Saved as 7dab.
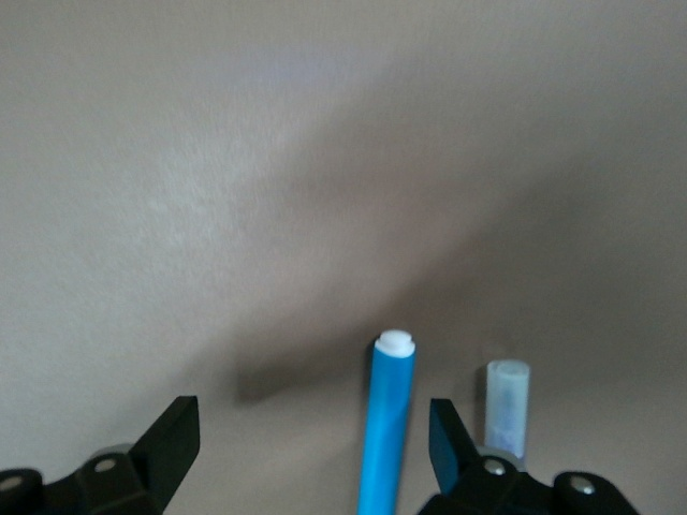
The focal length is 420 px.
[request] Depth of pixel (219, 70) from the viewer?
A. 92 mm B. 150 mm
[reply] B. 150 mm
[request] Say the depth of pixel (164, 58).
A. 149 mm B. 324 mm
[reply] A. 149 mm
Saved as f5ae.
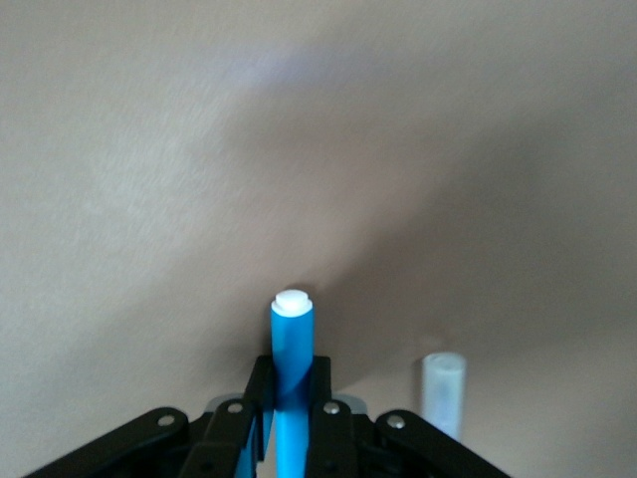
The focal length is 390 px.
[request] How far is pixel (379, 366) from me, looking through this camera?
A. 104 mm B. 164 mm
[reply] B. 164 mm
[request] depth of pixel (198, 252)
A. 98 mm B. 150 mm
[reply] B. 150 mm
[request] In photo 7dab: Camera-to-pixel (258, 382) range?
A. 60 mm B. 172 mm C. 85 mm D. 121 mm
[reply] B. 172 mm
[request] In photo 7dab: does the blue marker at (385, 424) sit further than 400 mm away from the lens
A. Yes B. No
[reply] B. No
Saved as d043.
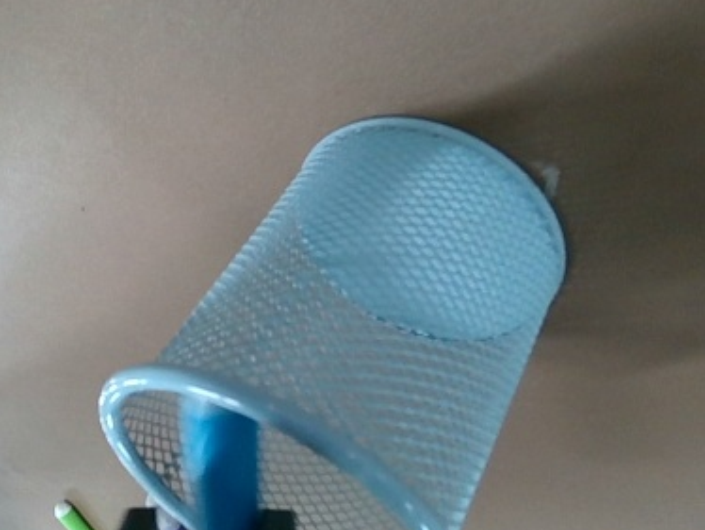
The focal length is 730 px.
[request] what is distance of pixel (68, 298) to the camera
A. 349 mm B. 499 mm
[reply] A. 349 mm
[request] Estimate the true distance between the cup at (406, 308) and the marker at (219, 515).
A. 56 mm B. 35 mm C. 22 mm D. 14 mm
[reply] A. 56 mm
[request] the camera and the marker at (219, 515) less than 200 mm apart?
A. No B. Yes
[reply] B. Yes
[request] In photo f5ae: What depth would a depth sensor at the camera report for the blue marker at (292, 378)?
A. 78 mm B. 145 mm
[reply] B. 145 mm
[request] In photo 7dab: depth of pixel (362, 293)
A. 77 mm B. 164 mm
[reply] B. 164 mm
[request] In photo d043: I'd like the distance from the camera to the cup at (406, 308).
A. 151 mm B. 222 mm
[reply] A. 151 mm
